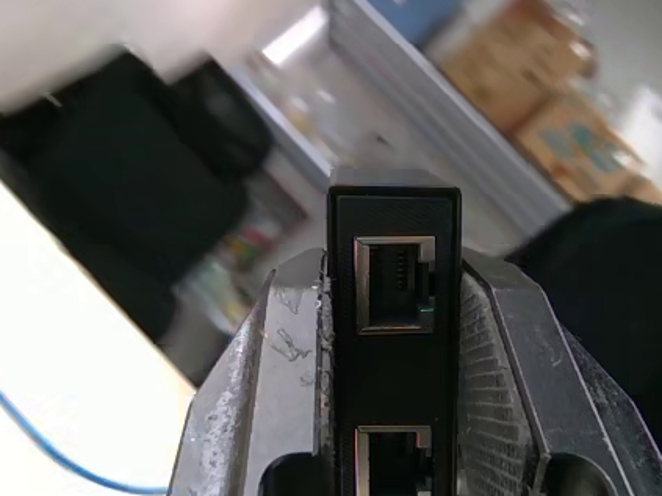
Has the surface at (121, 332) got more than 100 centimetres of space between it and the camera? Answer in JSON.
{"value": false}

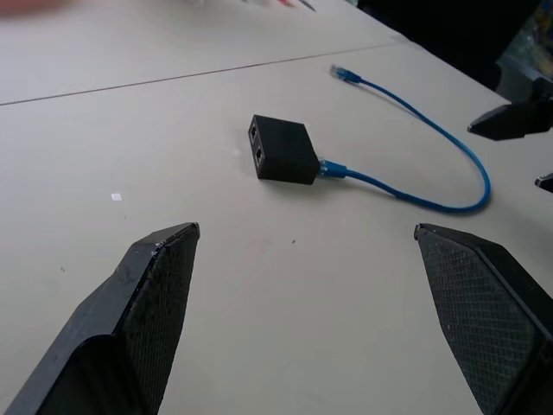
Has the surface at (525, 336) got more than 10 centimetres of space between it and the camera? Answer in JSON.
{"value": false}

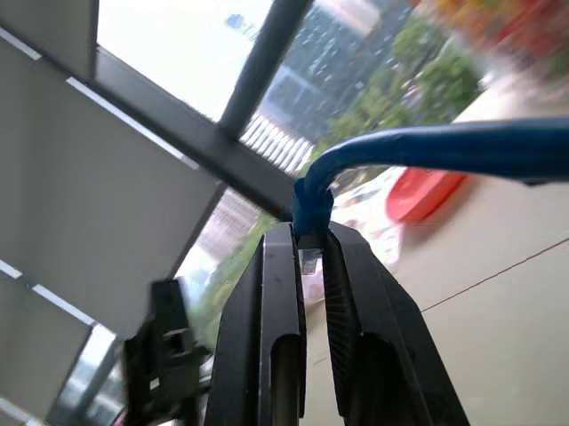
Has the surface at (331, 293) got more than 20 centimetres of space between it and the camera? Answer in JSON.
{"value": false}

